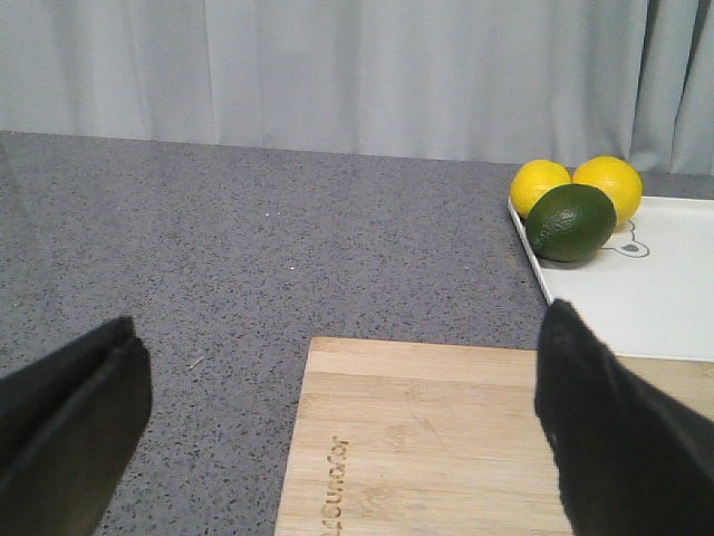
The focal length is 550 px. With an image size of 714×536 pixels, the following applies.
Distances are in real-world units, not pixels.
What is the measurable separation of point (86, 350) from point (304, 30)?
2.046 ft

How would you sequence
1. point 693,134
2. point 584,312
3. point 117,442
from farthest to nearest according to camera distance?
1. point 693,134
2. point 584,312
3. point 117,442

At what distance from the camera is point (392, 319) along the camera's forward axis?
16.60 inches

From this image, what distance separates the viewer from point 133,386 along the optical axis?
9.0 centimetres

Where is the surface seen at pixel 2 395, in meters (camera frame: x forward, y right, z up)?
(0.069, -0.044, -0.019)

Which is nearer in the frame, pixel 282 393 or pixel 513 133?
pixel 282 393

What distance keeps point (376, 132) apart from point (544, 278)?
31.5 centimetres

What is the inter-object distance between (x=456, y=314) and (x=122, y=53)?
523 millimetres

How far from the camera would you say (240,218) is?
0.56m

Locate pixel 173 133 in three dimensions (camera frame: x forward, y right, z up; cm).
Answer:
(71.9, -24.1, 14.3)

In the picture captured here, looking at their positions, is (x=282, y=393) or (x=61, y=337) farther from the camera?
(x=61, y=337)

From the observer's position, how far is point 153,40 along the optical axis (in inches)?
26.01

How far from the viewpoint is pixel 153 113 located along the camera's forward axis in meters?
0.71

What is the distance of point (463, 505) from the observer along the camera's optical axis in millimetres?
273

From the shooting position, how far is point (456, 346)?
0.37m

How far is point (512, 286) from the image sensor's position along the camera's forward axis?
18.39 inches

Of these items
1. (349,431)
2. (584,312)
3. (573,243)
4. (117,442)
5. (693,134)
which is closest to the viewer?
(117,442)

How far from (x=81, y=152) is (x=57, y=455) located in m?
0.70

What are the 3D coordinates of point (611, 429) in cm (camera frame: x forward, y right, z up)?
(7.9, 3.7, -2.7)

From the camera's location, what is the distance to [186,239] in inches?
20.24

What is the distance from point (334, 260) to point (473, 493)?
25.4 centimetres

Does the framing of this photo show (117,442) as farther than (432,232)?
No

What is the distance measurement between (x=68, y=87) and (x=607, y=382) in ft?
2.52
